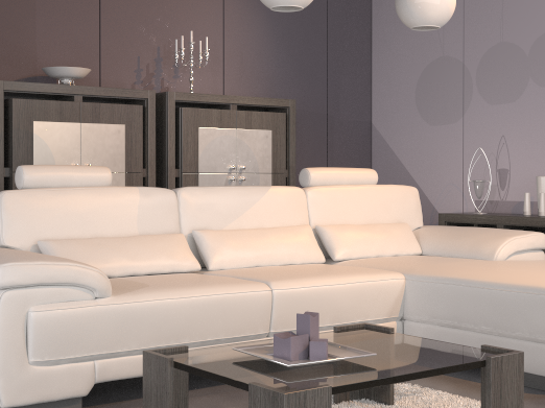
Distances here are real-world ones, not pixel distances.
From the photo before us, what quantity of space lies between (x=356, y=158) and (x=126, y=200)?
3.89m

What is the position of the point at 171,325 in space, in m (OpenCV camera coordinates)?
(-0.36, 0.43, 3.32)

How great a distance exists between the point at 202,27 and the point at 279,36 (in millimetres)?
704

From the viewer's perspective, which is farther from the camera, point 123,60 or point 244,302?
point 123,60

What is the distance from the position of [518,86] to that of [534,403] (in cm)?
363

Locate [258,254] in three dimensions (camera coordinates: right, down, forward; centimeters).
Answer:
(-6, 23, 417)

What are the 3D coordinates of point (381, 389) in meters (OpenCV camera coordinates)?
(0.38, 0.65, 3.24)

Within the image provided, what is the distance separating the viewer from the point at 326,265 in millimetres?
4256

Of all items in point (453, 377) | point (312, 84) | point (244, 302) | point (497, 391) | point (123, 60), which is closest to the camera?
point (497, 391)

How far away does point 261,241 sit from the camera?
422 cm

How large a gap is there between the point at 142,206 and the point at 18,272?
1.08m

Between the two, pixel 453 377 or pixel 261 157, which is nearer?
pixel 453 377

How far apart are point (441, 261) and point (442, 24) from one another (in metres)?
1.20

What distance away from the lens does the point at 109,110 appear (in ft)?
19.0

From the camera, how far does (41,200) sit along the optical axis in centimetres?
374

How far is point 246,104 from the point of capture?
6476 millimetres

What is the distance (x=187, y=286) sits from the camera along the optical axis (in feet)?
11.2

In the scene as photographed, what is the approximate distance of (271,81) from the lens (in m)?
7.08

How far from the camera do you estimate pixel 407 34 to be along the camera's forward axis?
24.1 feet

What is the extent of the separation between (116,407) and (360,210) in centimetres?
194

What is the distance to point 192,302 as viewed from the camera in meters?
3.36

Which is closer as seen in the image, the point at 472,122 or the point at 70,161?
the point at 70,161

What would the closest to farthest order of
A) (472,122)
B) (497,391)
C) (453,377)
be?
1. (497,391)
2. (453,377)
3. (472,122)
